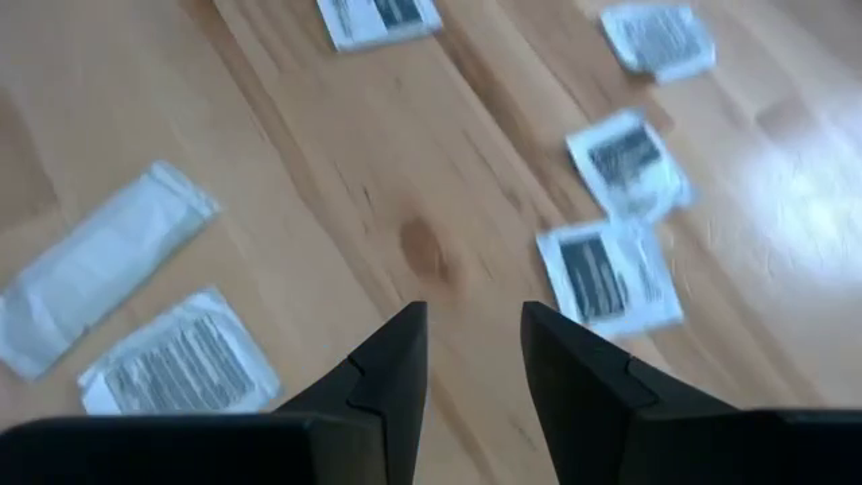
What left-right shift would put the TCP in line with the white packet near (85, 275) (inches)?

5.7 in left

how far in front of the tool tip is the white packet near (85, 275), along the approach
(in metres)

0.053 m

